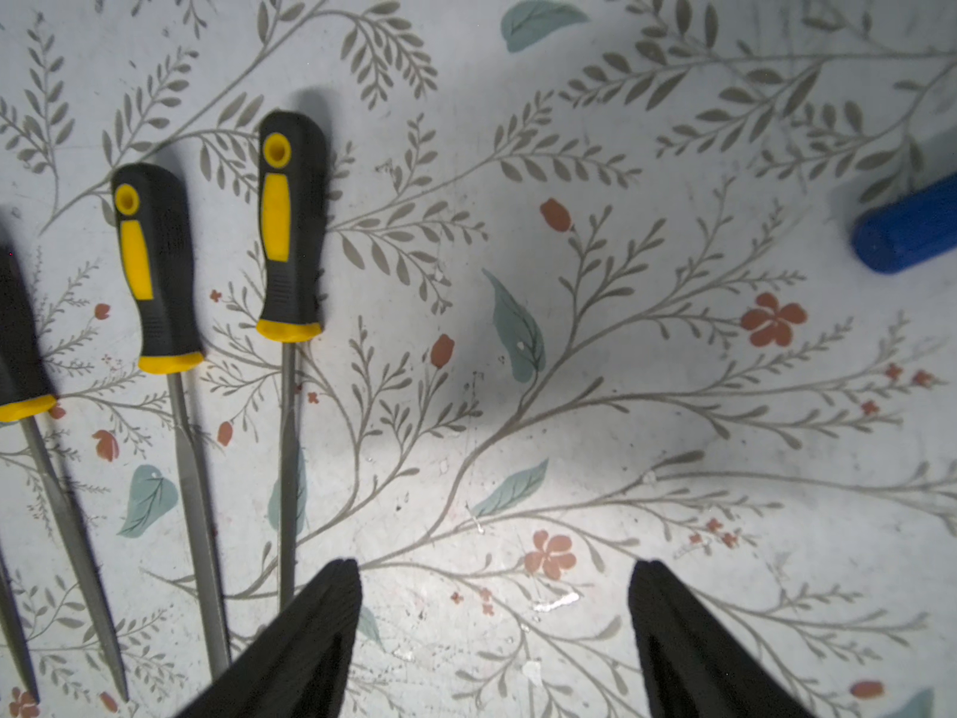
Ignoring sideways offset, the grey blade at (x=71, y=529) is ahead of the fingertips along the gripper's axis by 4.9 cm.
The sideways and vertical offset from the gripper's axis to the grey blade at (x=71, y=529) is 17.0 cm to the left and 4.2 cm down.
